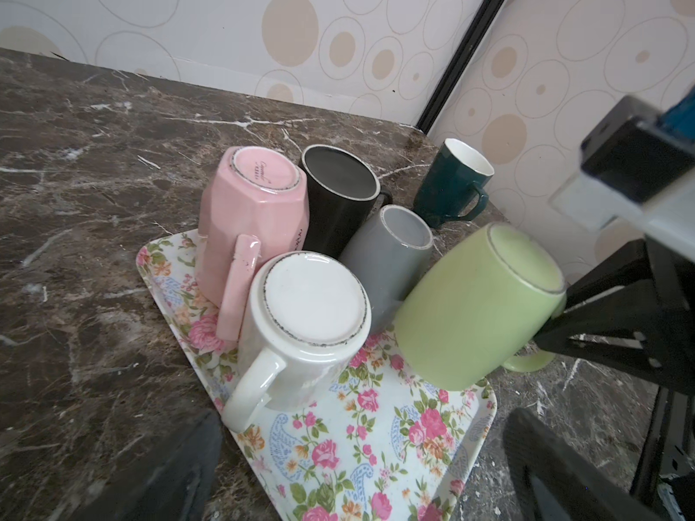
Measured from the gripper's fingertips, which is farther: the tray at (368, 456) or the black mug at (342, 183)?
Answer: The black mug
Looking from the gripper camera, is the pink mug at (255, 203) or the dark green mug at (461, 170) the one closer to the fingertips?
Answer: The pink mug
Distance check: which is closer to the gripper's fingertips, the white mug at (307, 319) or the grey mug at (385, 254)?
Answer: The white mug
